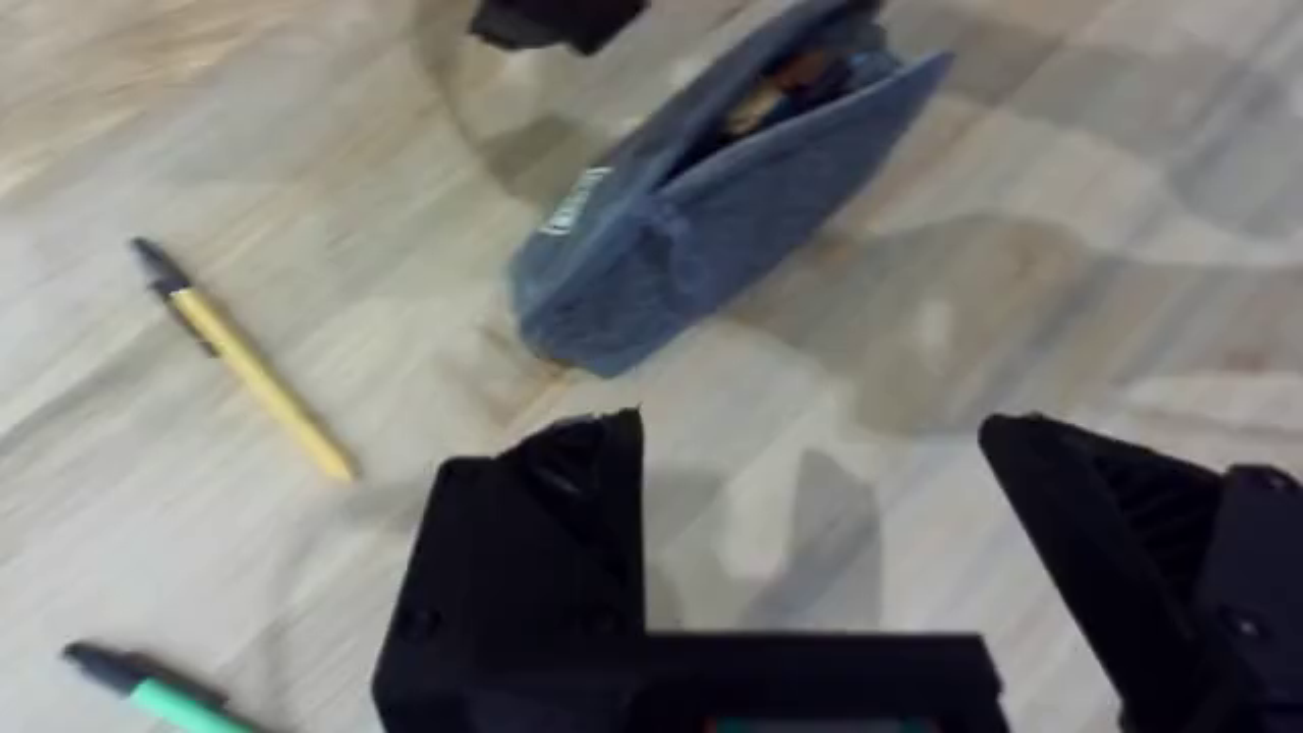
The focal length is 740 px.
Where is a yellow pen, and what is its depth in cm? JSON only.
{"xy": [210, 328], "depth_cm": 32.9}
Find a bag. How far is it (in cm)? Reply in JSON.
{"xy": [689, 210], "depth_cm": 29.1}
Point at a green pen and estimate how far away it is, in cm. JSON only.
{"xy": [155, 695], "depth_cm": 29.7}
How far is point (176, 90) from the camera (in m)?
0.36
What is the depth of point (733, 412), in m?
0.36
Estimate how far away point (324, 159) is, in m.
0.36
